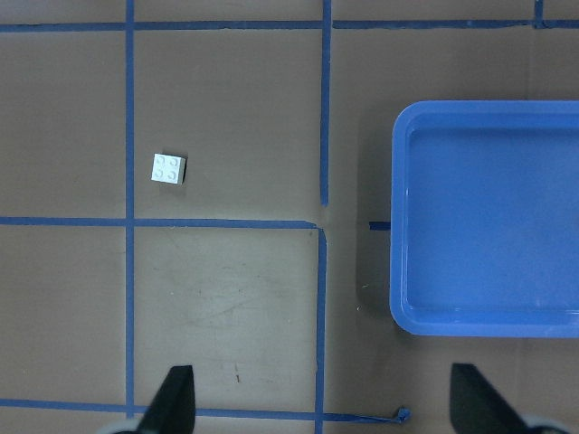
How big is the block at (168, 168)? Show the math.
Actual size ~ 3.8 cm
Opposite edges: (153, 166), (184, 171)
Apparent size = sqrt((184 - 153)**2 + (171 - 166)**2) = 31 px
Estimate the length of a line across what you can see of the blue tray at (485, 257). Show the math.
Actual size ~ 26.4 cm
Opposite edges: (484, 101), (484, 335)
Apparent size = 335 - 101 = 234 px
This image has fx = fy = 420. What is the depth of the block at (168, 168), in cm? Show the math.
Distance from the camera = focal length * actual size / apparent size = 420 * 3.8 / 31 = 51.5 cm
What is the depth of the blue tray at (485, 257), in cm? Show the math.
Distance from the camera = focal length * actual size / apparent size = 420 * 26.4 / 234 = 47.4 cm
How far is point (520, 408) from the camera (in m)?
0.508
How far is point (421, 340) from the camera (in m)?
0.511
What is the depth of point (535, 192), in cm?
49.4
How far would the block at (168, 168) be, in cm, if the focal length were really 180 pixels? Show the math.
Distance from the camera = focal length * actual size / apparent size = 180 * 3.8 / 31 = 22.1 cm
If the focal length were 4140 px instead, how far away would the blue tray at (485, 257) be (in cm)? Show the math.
Distance from the camera = focal length * actual size / apparent size = 4140 * 26.4 / 234 = 467.1 cm
